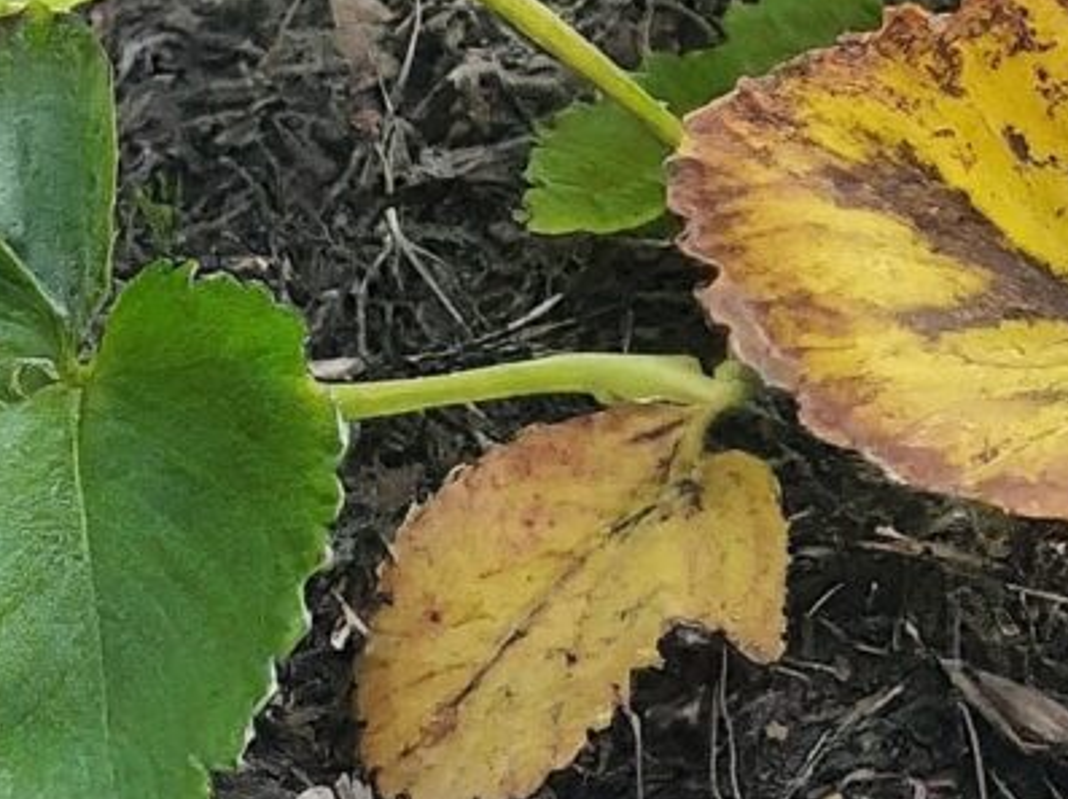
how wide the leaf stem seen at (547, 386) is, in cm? ~0.5 centimeters.
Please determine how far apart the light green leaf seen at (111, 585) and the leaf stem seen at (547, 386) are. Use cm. ~6.4 centimeters.
